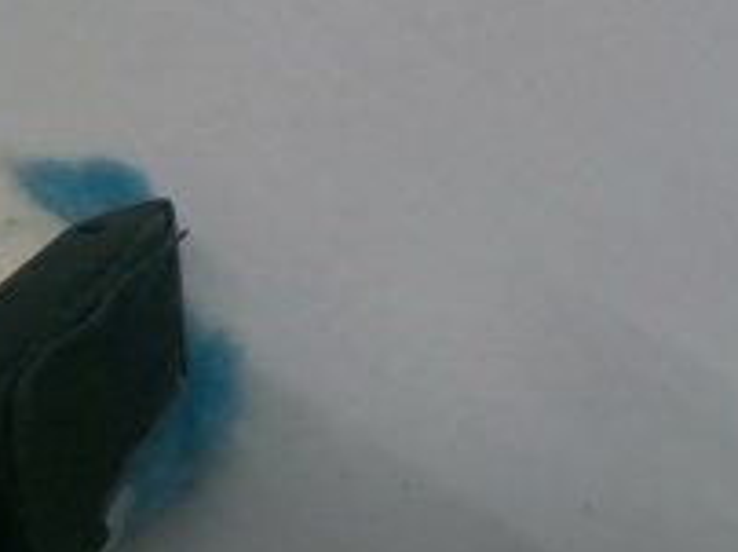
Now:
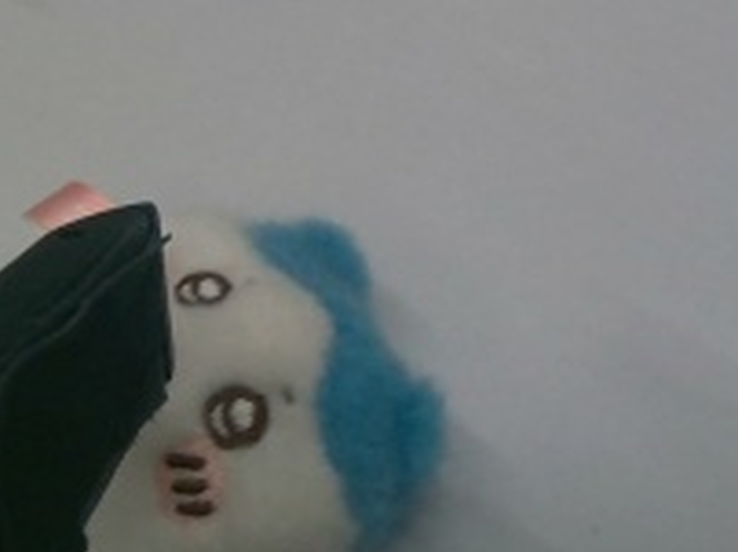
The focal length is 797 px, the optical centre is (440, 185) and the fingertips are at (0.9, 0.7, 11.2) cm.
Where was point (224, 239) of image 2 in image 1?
out of view
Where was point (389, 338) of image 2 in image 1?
[184, 287]
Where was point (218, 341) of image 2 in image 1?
out of view
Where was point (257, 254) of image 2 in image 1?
[23, 193]
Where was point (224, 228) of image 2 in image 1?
out of view
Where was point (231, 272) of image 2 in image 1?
out of view
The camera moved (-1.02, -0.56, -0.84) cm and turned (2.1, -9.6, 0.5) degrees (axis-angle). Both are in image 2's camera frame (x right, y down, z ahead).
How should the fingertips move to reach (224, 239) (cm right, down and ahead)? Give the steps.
Same point in image 1: out of view, so can't triangulate
Estimated depth: about 13.1 cm
Right of the camera = (x - centre x) * depth / focal length = (224 - 440) * 13.1 / 797 = -3.6 cm
Down from the camera = (y - centre y) * depth / focal length = (239 - 185) * 13.1 / 797 = 0.9 cm
Offset = (right, down, depth) - fingertips = (-3.6, 0.9, 13.1) - (0.9, 0.7, 11.2) = (-4.5, 0.2, 1.9) cm
Between the fingers? no
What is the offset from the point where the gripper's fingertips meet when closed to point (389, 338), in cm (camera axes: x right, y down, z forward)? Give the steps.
Same point in image 1: (184, 287)
Lens distortion: small
Without the rotation = (184, 287) rotated by (-2.1, 9.6, -0.5) degrees = (325, 314)
Shift in x = 325 - 389 = -64 px
Pixels from centre = 325 - 440 = -115 px
Depth = (focal length * move right - pixels from centre * move ahead) / shift = (797 * (-1.02) - (-115) * (-0.84)) / (-64) = (-812.94 - 96.6) / (-64) = -909.54 / (-64) = 14.2 cm
Right of the camera = (x - centre x) * depth / focal length = (389 - 440) * 14.2 / 797 = -0.9 cm
Down from the camera = (y - centre y) * depth / focal length = (338 - 185) * 14.2 / 797 = 2.7 cm
Offset = (right, down, depth) - fingertips = (-0.9, 2.7, 14.2) - (0.9, 0.7, 11.2) = (-1.8, 2.0, 3.0) cm
Between the fingers? no
